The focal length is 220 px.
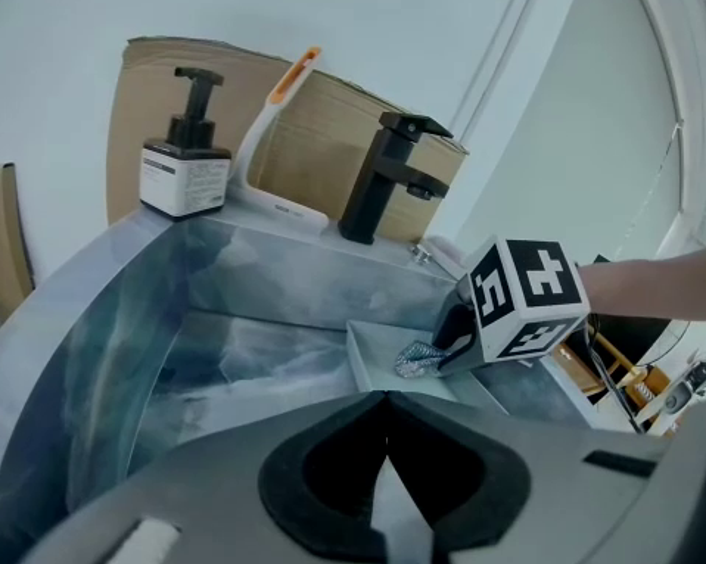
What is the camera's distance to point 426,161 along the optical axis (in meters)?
0.343

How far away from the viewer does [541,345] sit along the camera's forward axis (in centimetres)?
13.5

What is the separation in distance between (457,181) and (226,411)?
0.500 m

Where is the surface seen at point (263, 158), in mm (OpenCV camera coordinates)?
(-141, -188, 310)

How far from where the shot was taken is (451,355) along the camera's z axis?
0.239m

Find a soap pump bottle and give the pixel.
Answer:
(183, 162)

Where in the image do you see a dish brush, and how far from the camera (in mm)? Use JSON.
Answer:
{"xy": [273, 109], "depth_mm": 232}

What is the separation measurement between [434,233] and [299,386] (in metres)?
0.375

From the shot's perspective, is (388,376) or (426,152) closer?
(388,376)

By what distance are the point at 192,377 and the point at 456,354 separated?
0.945 ft

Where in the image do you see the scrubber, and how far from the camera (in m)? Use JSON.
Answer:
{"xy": [422, 354], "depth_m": 0.268}

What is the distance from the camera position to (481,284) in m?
0.162

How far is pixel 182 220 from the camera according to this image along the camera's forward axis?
0.607ft

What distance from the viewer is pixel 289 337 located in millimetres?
298

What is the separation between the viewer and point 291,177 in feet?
1.088

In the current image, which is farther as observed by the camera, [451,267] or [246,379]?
[451,267]

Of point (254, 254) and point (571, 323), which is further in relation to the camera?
point (254, 254)

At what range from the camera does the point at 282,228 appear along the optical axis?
25.3 cm

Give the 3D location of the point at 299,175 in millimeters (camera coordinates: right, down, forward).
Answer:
(-86, -167, 333)

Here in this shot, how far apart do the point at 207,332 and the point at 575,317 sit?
367mm

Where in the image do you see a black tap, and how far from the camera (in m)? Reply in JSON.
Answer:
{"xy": [400, 174], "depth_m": 0.189}
